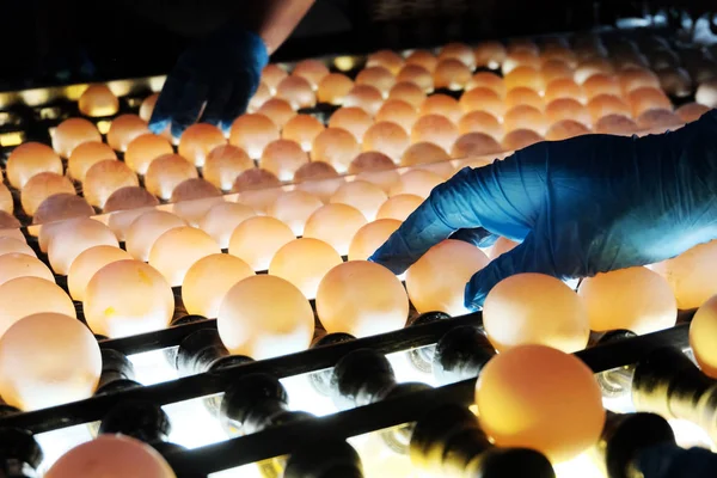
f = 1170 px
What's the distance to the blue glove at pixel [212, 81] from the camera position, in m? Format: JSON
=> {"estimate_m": 0.973}
